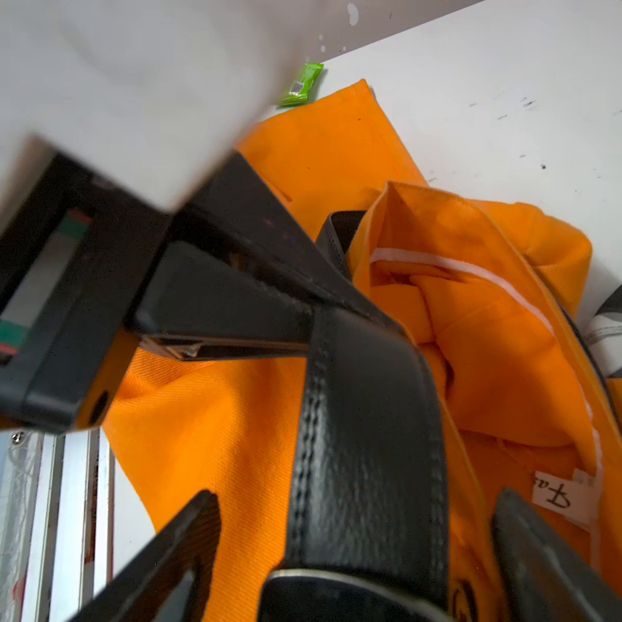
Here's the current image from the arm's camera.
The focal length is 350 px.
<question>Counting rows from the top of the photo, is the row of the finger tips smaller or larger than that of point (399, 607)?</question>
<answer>Smaller</answer>
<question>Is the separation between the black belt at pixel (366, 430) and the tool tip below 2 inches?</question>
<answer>Yes</answer>
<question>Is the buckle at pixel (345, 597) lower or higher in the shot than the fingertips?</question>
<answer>Lower</answer>
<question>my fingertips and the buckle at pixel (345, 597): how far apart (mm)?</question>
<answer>31</answer>
